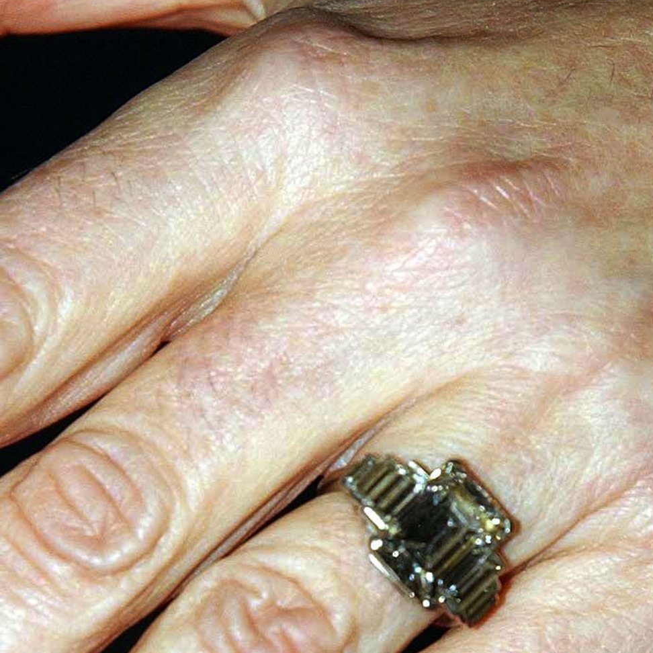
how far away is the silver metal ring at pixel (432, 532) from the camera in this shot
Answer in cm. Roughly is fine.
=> Approximately 21 centimeters
